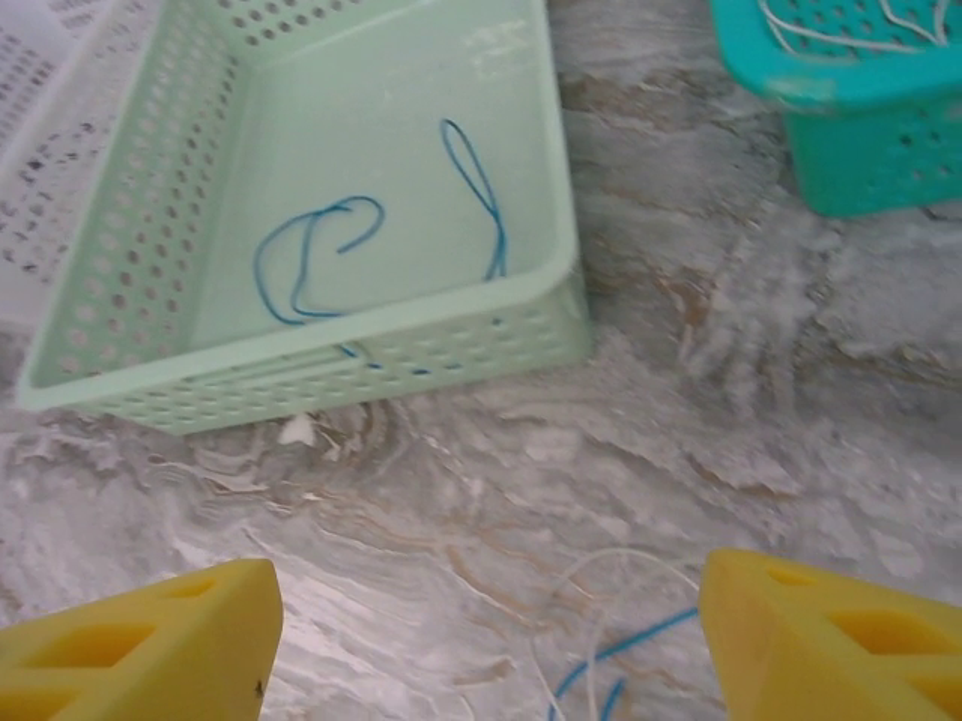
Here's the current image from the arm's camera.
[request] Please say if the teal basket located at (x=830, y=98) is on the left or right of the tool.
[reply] I'm going with right.
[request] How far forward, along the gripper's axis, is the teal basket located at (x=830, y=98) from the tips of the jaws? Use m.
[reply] That'd be 0.09 meters.
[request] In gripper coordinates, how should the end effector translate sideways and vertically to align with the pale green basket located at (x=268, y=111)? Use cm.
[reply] Move 16 centimeters left and 6 centimeters up.
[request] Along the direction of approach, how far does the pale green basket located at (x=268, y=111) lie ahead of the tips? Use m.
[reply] It's 0.40 meters.
